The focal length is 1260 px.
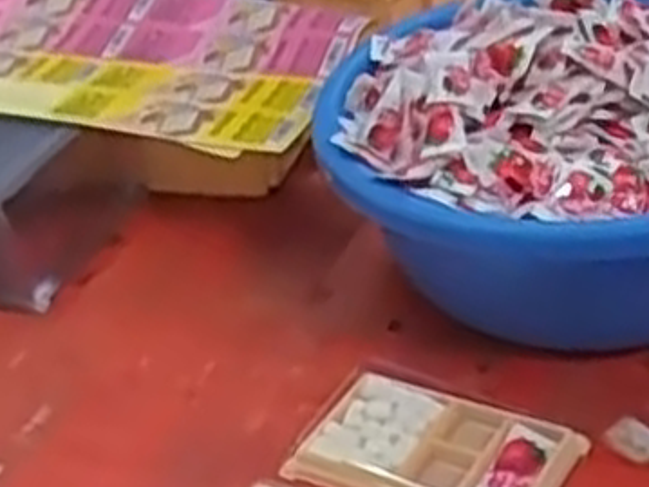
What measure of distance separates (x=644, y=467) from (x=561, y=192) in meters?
0.150

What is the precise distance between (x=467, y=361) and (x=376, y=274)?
10.6 cm

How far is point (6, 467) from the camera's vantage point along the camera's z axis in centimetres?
71.5

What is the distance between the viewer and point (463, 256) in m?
0.665

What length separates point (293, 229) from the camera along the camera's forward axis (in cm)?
88.1

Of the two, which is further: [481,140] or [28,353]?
[28,353]

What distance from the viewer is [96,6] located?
97.1cm

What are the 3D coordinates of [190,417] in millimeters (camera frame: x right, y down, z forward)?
(-70, 94, 726)

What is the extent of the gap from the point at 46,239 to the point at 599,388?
0.367 m

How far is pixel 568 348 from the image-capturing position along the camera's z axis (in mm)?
712

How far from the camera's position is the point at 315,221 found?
879 millimetres

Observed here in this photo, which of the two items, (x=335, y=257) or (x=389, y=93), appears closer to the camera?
(x=389, y=93)

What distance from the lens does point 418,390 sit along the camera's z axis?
0.694 m

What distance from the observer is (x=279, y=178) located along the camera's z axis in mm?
907

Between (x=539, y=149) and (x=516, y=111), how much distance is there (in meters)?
0.036

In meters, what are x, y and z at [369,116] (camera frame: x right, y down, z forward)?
(0.026, -0.074, 0.743)

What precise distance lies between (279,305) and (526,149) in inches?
7.88

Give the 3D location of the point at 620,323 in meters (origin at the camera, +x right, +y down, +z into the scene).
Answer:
(0.163, 0.045, 0.687)

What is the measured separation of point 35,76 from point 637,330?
1.537ft

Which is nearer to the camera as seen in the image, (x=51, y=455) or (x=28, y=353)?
(x=51, y=455)

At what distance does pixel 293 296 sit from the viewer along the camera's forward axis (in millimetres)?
815
